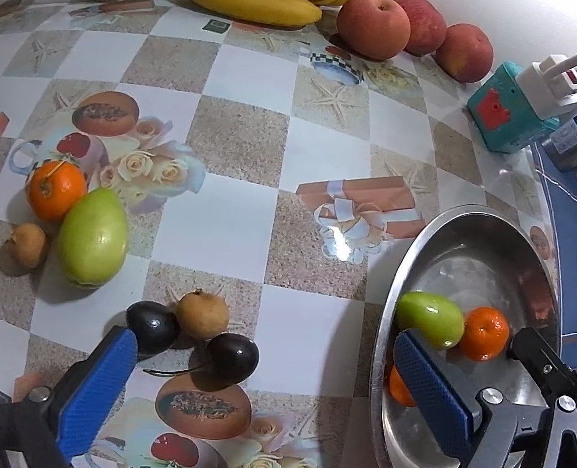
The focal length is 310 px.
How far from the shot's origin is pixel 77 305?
14.4cm

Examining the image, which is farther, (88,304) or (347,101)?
(347,101)

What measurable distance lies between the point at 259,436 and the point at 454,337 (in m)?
0.13

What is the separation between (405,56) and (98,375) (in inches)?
15.45

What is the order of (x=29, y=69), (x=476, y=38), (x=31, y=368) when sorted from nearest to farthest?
(x=31, y=368), (x=29, y=69), (x=476, y=38)

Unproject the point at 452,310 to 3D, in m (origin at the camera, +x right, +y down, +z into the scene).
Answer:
(0.104, 0.048, 0.172)

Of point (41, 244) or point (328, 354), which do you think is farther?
point (328, 354)

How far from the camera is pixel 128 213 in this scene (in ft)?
0.55

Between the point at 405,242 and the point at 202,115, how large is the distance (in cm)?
17.1

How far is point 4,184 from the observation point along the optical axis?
0.15m

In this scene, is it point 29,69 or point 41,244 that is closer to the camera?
point 41,244

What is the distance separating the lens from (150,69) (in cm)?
20.1

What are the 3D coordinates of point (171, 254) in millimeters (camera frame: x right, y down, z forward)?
(-67, 12, 169)

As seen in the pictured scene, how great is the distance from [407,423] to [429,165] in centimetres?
20.8

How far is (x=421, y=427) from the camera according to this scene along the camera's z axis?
0.18 m

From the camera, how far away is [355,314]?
19.0 cm

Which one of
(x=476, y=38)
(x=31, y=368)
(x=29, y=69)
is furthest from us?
(x=476, y=38)

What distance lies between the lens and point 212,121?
20.2cm

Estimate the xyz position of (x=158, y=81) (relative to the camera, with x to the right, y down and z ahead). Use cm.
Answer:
(-9.6, -11.7, 20.0)

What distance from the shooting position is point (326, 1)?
0.849 ft

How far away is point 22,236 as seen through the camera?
125 mm

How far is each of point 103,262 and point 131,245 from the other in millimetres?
35

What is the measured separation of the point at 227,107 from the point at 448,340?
0.717 ft
